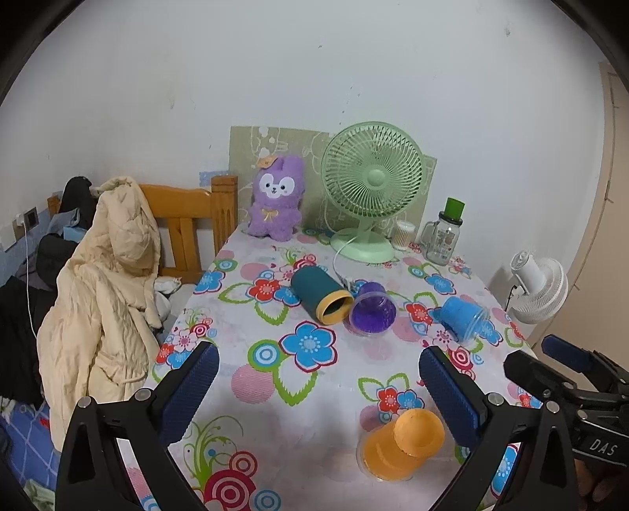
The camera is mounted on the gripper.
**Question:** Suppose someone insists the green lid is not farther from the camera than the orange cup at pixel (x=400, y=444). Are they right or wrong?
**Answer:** wrong

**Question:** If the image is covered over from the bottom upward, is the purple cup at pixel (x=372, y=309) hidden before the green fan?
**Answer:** yes

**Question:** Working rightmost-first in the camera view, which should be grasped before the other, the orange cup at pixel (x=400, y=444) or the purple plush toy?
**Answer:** the orange cup

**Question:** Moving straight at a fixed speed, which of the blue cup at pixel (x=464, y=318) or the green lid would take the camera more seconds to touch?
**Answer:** the green lid

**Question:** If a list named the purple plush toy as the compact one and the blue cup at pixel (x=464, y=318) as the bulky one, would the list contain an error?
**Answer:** yes

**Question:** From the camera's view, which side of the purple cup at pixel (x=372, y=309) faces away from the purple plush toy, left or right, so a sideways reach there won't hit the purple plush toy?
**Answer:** right

